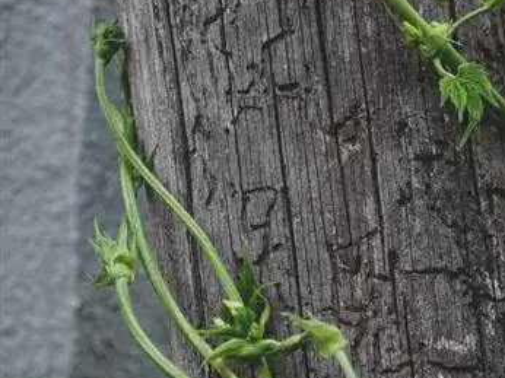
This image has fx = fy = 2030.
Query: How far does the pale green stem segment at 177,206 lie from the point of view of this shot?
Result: Approx. 72 centimetres.
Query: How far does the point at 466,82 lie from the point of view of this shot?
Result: Approx. 69 centimetres.
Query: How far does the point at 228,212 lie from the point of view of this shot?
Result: Approx. 71 centimetres.
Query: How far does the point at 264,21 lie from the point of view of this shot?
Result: Approx. 71 centimetres.
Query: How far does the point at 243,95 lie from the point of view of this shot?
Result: Approx. 71 centimetres.
